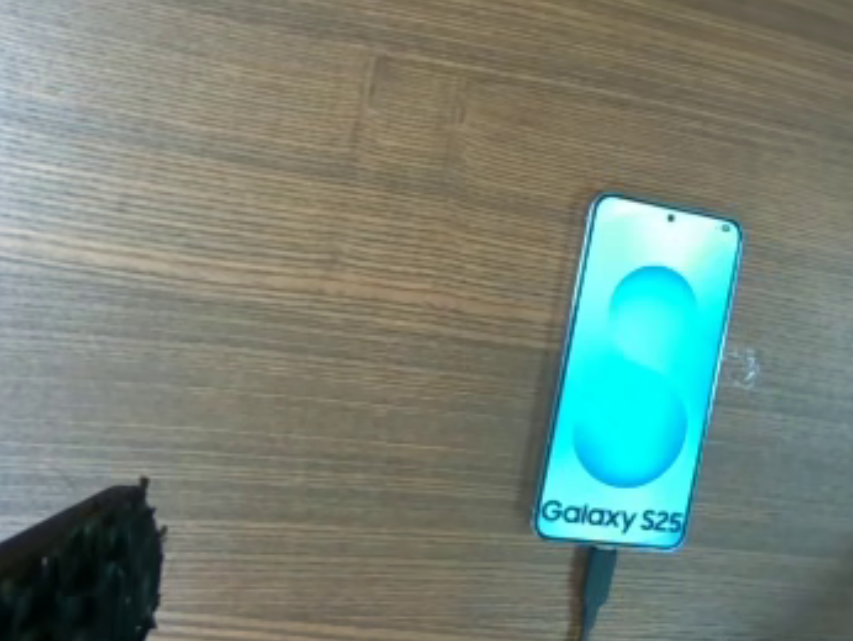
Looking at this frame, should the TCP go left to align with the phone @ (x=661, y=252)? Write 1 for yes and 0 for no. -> 0
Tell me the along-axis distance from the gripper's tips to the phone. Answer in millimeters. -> 235 mm
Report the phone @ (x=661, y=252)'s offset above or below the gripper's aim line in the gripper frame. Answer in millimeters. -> down: 77 mm
